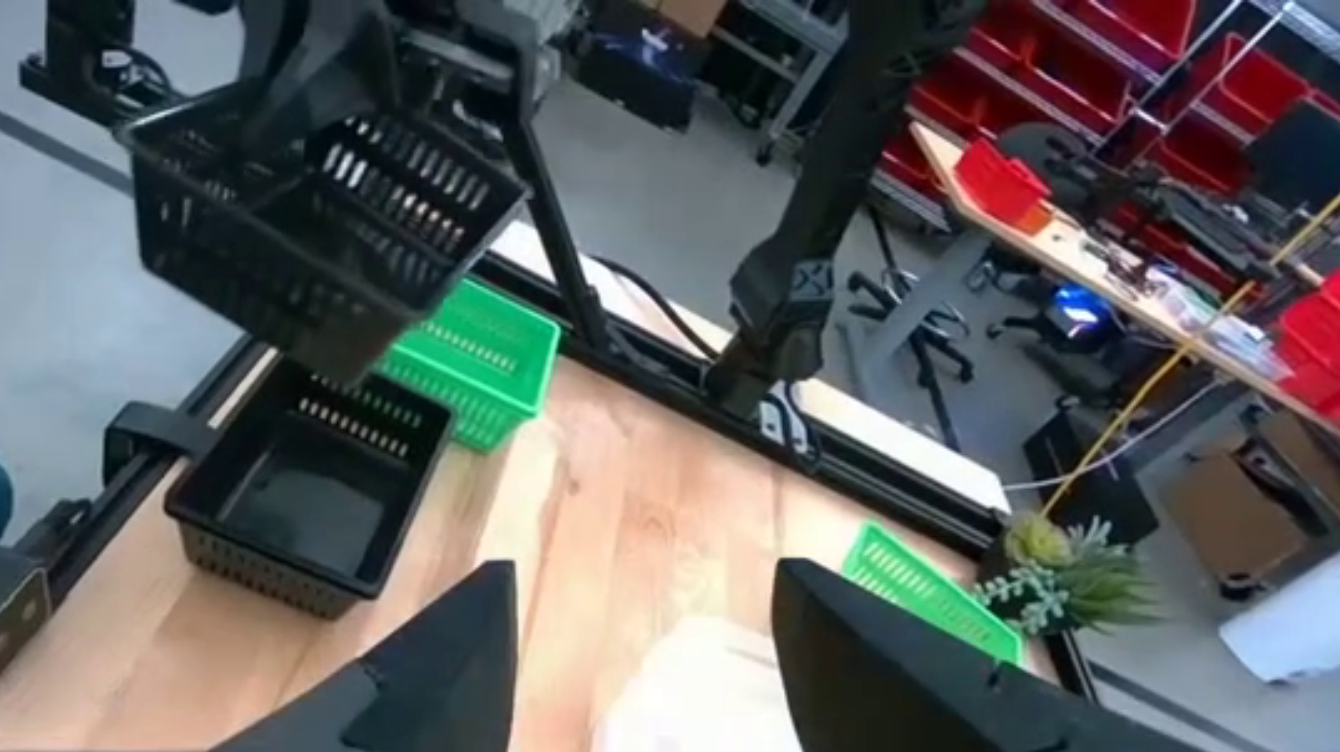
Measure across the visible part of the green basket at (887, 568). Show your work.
True size ≈ 14.0 cm
Edge pixels: (855, 548), (1022, 641)
Apparent size = √((1022 − 855)² + (641 − 548)²) = 191 px
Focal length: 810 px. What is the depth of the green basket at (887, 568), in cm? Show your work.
Depth = focal length × true size ÷ apparent size = 810 × 14.0 ÷ 191 = 59.4 cm
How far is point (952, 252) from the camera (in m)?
2.49
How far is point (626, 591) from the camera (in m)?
0.54
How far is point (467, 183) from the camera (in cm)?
35.2
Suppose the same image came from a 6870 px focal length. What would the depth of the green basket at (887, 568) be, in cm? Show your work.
Depth = focal length × true size ÷ apparent size = 6870 × 14.0 ÷ 191 = 503.6 cm
